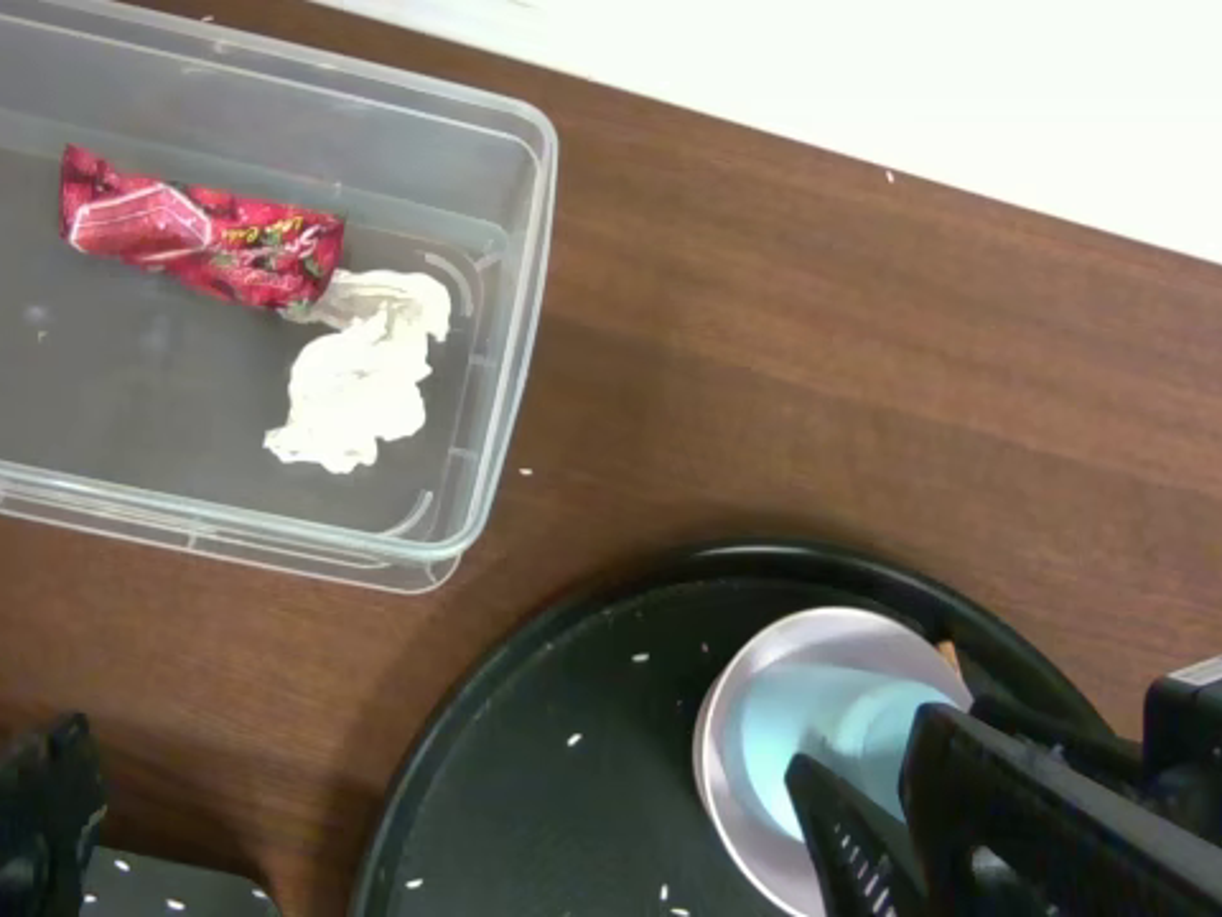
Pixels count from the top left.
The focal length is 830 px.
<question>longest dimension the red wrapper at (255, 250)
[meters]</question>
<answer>0.133 m, roughly.</answer>
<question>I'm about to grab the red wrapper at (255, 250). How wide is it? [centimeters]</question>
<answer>Something like 4.6 cm.</answer>
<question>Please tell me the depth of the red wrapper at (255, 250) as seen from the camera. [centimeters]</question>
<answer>38.0 cm, roughly.</answer>
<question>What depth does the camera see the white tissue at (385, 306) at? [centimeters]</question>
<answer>The depth is 37.2 cm.</answer>
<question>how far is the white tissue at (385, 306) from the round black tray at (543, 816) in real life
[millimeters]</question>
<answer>I get 231 mm.</answer>
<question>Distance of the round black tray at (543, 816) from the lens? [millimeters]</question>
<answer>Roughly 347 mm.</answer>
